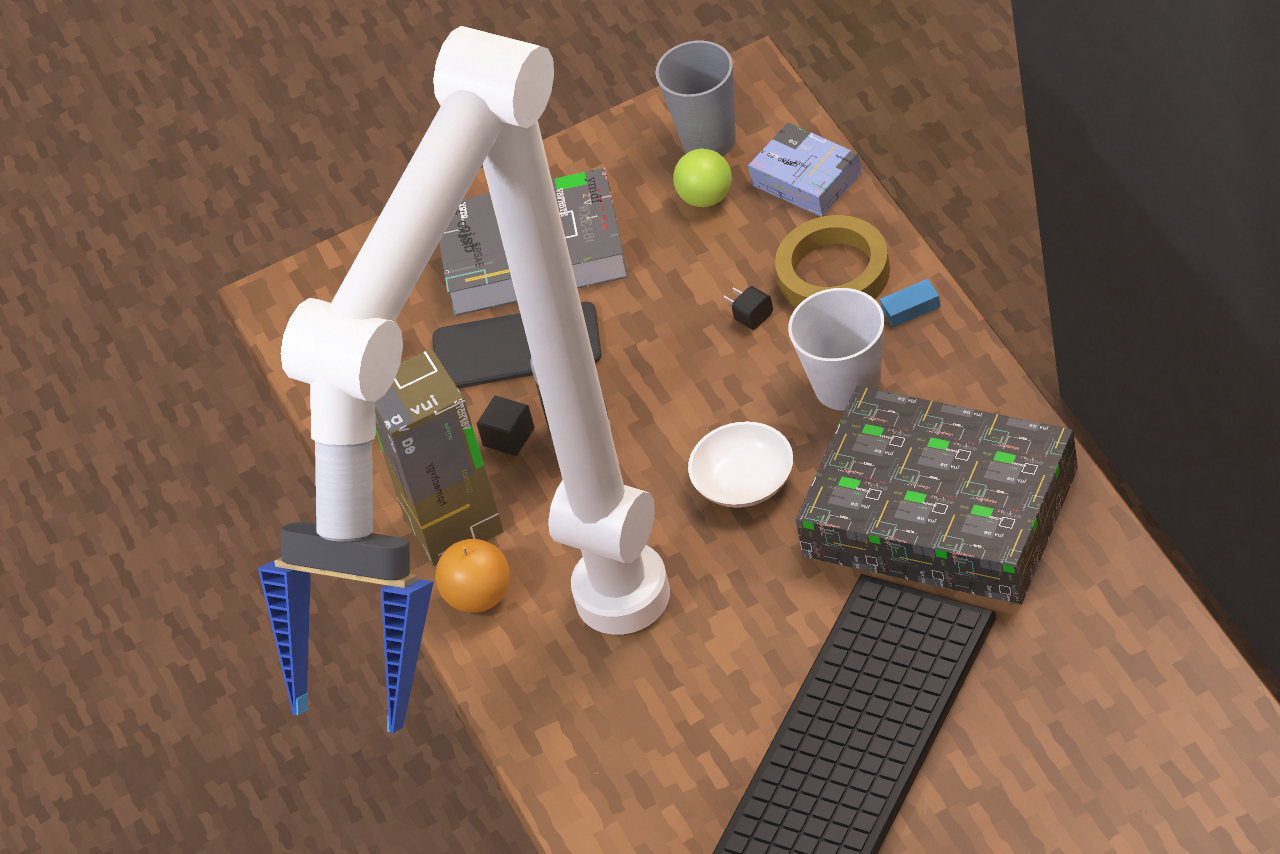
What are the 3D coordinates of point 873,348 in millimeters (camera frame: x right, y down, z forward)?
(213, -72, 3737)

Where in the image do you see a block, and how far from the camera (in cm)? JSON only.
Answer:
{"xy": [910, 303], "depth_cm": 385.0}

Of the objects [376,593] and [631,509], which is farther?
[376,593]

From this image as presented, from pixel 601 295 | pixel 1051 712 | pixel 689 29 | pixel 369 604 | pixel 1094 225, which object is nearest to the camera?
pixel 1051 712

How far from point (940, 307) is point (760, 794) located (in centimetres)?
57.7

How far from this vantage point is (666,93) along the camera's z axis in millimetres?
3962

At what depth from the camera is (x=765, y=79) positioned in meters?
4.090

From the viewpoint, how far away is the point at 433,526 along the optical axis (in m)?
3.722

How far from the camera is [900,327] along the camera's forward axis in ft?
12.646

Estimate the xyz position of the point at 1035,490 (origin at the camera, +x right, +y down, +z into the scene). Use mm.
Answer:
(351, 56, 3633)

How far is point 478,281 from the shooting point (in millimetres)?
3929

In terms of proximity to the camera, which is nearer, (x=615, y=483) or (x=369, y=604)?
(x=615, y=483)

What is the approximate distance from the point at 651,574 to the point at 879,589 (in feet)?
0.672

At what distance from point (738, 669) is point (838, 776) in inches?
6.40

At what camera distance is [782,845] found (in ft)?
11.429

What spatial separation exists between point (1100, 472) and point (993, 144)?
1.382 meters

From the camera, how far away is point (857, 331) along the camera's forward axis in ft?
12.491

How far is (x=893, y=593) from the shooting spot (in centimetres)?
363.5
